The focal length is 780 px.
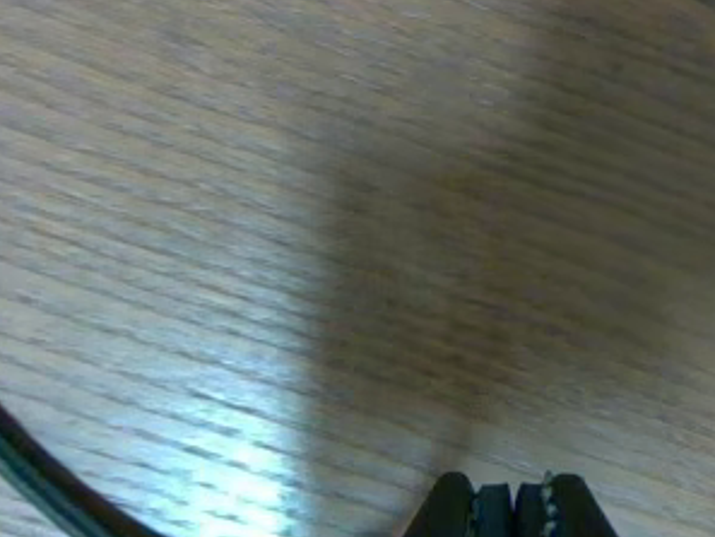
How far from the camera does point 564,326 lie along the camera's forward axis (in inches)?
4.96

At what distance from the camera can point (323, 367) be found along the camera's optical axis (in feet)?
0.430

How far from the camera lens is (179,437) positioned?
0.134 metres

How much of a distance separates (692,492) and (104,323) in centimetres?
10.0

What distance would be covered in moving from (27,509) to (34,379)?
0.021 meters

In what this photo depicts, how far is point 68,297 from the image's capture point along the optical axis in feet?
0.444

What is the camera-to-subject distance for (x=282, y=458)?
133 mm

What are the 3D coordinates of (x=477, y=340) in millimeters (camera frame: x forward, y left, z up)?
(128, -20, -12)

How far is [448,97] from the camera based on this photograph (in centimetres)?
12.6

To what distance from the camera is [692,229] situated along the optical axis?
4.82 inches

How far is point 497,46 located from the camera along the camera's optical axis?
0.409ft

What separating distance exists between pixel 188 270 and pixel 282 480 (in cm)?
3.7

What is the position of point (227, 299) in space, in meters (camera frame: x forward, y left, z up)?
(0.132, 0.020, -0.005)

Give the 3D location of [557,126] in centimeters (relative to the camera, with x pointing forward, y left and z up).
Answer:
(12.4, -3.3, 2.3)

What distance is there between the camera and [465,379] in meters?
0.128

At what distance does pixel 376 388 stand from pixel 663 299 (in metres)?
0.050

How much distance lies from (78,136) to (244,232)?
0.098ft
